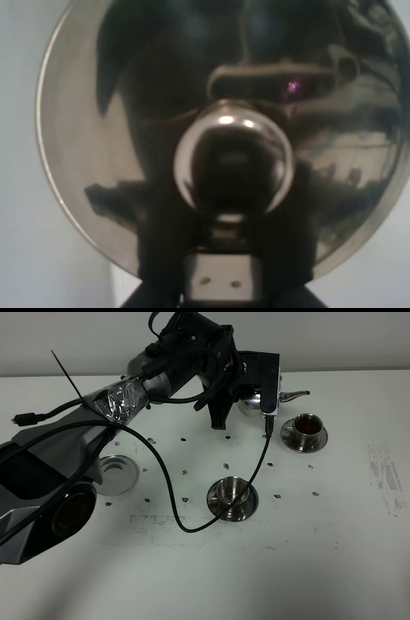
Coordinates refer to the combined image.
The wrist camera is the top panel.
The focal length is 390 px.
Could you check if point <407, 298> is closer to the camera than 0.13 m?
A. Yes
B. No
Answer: B
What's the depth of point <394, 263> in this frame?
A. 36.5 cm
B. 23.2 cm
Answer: B
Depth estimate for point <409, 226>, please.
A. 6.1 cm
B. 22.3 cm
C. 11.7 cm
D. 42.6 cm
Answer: B
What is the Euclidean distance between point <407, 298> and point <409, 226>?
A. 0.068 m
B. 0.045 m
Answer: B
